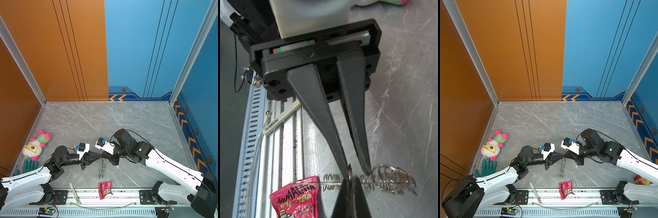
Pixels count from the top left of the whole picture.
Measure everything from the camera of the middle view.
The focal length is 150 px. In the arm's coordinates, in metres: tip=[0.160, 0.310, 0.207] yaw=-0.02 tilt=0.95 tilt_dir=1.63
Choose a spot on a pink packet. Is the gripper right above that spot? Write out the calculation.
Pink packet: pixel (296, 208)
Where the gripper would land: (362, 185)
Offset right in the image ≈ -0.111 m
Offset up in the image ≈ -0.033 m
Image right, in the arm's axes = (cos(yaw), sin(yaw)) = (cos(-0.02), sin(-0.02)) = (1.000, -0.020)
Image up, in the arm's axes = (-sin(yaw), cos(yaw)) = (0.020, 1.000)
Move = offset right × image right + offset up × image up = -0.111 × (1.000, -0.020) + (-0.033) × (0.020, 1.000) = (-0.112, -0.031) m
New position = tip + move = (0.160, 0.310) + (-0.112, -0.031) = (0.048, 0.279) m
Length of the move = √((-0.112)² + (-0.031)²) = 0.116 m
Lined up (within 0.02 m)? 0.116 ≥ 0.02, so no
